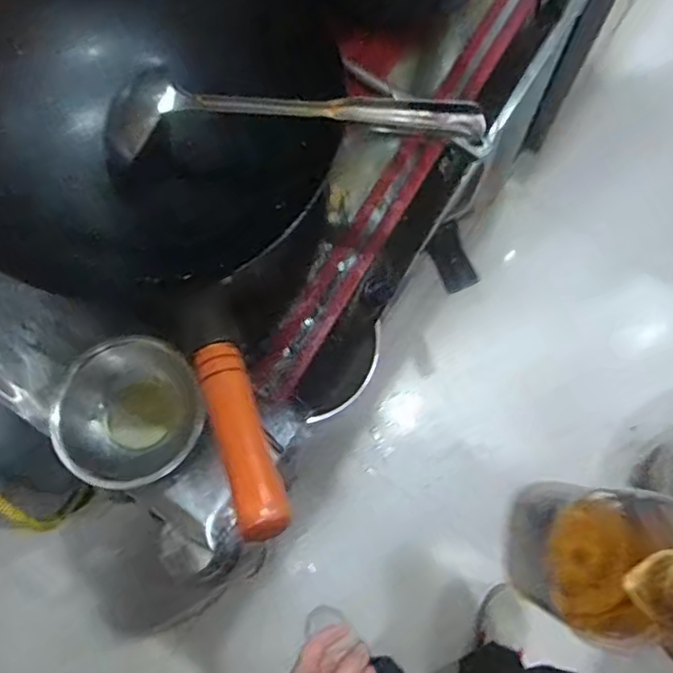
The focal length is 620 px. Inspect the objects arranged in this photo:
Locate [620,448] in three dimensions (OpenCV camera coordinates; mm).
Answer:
(655, 259, 1436)

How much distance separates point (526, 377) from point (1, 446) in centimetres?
112.6

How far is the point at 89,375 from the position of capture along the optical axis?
660mm

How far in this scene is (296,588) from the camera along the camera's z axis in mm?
1388

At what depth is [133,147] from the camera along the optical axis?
588 mm

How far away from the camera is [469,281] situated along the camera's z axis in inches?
45.38

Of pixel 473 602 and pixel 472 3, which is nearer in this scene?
pixel 472 3

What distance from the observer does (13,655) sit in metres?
1.446

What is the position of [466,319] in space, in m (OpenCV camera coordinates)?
(0.321, -0.041, 1.534)

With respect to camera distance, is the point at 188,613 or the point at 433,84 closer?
the point at 433,84

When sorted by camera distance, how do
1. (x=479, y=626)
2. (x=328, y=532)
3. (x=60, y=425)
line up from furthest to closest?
(x=328, y=532)
(x=479, y=626)
(x=60, y=425)

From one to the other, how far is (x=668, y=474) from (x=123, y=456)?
1.017 metres

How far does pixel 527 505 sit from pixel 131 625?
0.985 metres

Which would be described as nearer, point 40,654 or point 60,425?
point 60,425

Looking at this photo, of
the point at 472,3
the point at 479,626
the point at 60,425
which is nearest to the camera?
the point at 60,425

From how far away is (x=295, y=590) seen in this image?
4.557ft

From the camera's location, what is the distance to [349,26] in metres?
0.744

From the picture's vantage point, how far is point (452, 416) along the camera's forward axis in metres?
1.515

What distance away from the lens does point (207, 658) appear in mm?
1365

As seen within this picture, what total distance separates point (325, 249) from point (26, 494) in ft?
2.333

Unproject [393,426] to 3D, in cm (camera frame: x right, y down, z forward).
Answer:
(13.5, 21.4, 148.5)

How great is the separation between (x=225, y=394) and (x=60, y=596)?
140.9 centimetres
